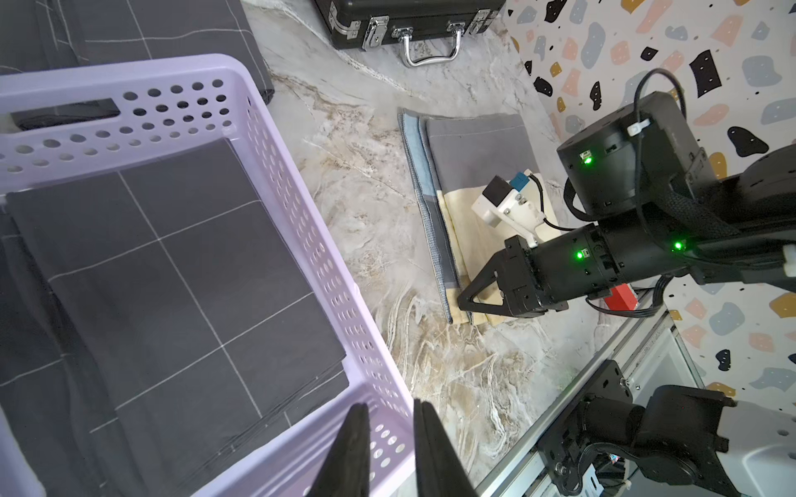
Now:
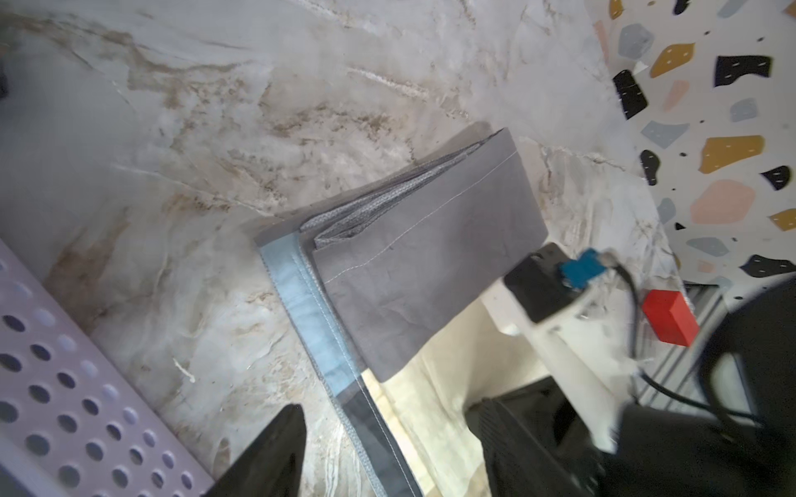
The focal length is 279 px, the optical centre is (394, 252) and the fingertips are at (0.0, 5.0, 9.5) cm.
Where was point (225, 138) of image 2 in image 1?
[351, 136]
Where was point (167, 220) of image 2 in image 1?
[321, 168]
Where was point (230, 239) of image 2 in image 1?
[349, 183]
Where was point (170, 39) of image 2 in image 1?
[332, 91]
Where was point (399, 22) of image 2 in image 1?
[436, 97]
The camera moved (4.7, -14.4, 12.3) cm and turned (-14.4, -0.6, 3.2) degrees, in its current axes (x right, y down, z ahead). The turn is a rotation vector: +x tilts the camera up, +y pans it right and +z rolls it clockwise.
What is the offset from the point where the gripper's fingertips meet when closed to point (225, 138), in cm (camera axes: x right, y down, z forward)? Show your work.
Same point in image 1: (351, 136)
Lens distortion: small
Without the rotation = (351, 136) rotated by (14.4, 0.6, -3.2) degrees = (338, 45)
Shift in x = 338 - 225 = 113 px
Pixels from centre = 338 - 394 = -56 px
Depth = (focal length * move right - pixels from centre * move ahead) / shift = (279 * 4.7 - (-56) * 12.3) / 113 = (1311.3 - (-688.8)) / 113 = 2000.1 / 113 = 17.7 cm
Right of the camera: about -10.7 cm
Down from the camera: about -6.8 cm
Offset = (right, down, depth) - fingertips = (-10.7, -6.8, 17.7) - (0.0, 5.0, 9.5) = (-10.7, -11.8, 8.2) cm
If I closed now, would that point be between the fingertips? no
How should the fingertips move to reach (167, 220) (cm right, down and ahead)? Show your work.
Same point in image 1: (321, 168)
Lens distortion: small
Without the rotation = (321, 168) rotated by (14.4, 0.6, -3.2) degrees = (309, 89)
Shift in x = 309 - 167 = 142 px
Pixels from centre = 309 - 394 = -85 px
Depth = (focal length * move right - pixels from centre * move ahead) / shift = (279 * 4.7 - (-85) * 12.3) / 142 = (1311.3 - (-1045.5)) / 142 = 2356.8 / 142 = 16.6 cm
Right of the camera = (x - centre x) * depth / focal length = (167 - 394) * 16.6 / 279 = -13.5 cm
Down from the camera = (y - centre y) * depth / focal length = (220 - 252) * 16.6 / 279 = -1.9 cm
Offset = (right, down, depth) - fingertips = (-13.5, -1.9, 16.6) - (0.0, 5.0, 9.5) = (-13.5, -6.9, 7.1) cm
If I closed now, would that point be between the fingertips? no
